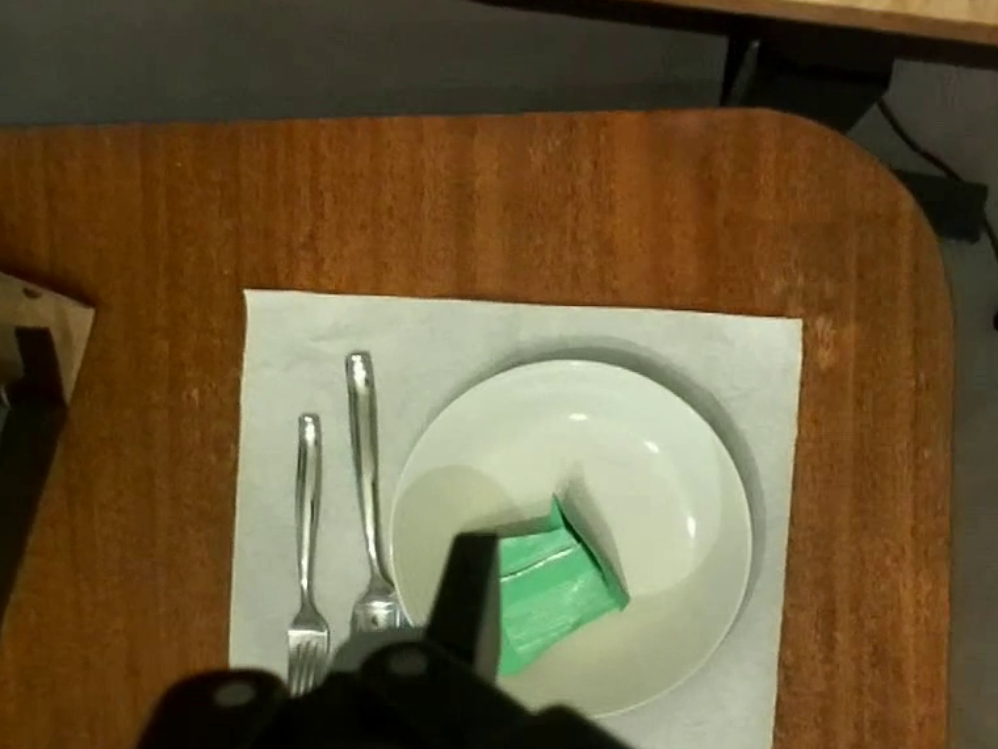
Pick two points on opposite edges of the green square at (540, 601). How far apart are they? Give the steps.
Actual span ≈ 7.0 cm
Edge pixels: (499, 545), (565, 636)
Apparent span = sqrt((565 - 499)^2 + (636 - 545)^2) = 112 px
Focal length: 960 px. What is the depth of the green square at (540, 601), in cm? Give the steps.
Distance from the camera = focal length * actual span / apparent span = 960 * 7.0 / 112 = 60.0 cm
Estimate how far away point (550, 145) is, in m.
0.593
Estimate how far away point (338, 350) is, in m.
0.610
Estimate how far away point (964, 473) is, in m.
1.353
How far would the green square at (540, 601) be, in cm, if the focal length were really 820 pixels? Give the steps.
Distance from the camera = focal length * actual span / apparent span = 820 * 7.0 / 112 = 51.2 cm
